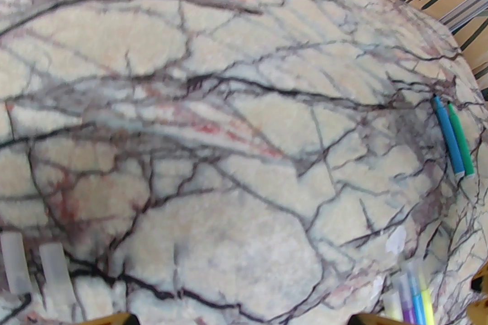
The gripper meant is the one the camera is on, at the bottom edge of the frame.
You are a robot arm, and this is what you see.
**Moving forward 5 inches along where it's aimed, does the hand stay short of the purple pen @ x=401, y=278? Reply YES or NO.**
NO.

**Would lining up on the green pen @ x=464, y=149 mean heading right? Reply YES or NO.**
YES.

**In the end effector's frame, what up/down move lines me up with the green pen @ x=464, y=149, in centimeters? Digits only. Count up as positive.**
-3.4

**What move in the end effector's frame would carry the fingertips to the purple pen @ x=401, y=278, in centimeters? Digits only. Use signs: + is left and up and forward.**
(-15.6, -10.9, 10.8)

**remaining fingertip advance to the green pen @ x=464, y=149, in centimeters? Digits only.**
25.4

